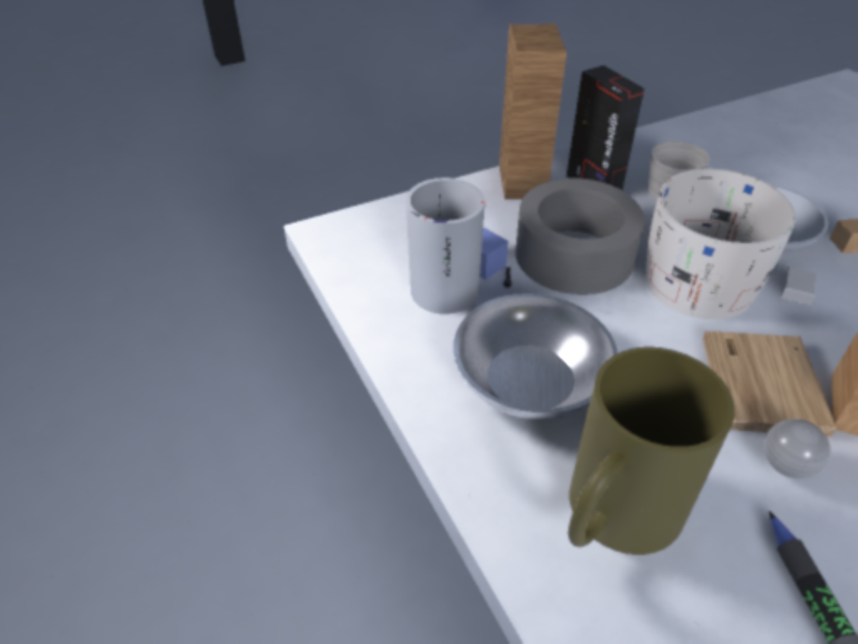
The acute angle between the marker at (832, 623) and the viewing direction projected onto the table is 9°.
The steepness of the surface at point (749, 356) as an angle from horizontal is 0°.
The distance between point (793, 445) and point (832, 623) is 11 cm.
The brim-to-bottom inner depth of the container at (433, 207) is 9 cm.
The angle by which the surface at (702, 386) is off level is 90°.
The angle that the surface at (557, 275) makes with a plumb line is 0°.
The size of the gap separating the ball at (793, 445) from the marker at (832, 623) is 3 cm.
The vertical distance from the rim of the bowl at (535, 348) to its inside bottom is 3 cm.
